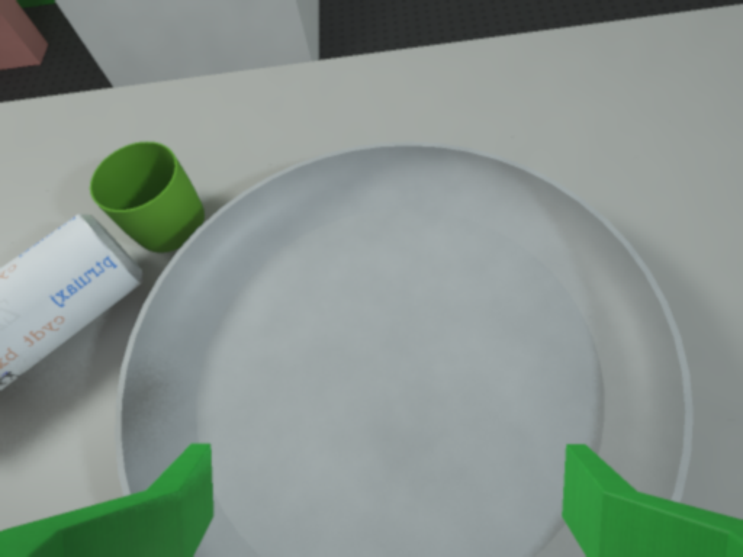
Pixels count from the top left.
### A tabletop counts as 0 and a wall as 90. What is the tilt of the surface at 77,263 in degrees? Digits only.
35

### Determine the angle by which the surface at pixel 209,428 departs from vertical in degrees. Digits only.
90

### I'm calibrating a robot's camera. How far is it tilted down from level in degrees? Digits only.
60

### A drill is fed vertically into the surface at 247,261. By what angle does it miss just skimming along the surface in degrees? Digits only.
65

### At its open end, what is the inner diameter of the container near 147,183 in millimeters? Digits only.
52

